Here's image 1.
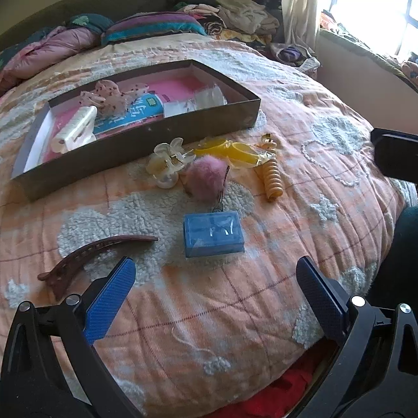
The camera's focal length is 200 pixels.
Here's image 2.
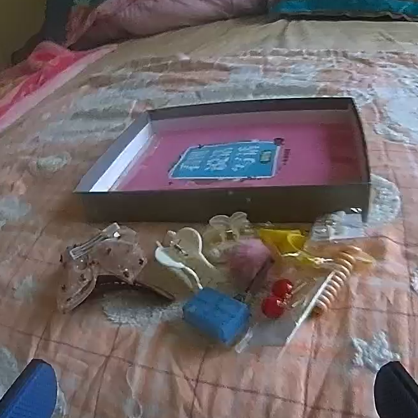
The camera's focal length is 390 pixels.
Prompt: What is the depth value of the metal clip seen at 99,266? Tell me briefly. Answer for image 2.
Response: 30.7 centimetres, roughly.

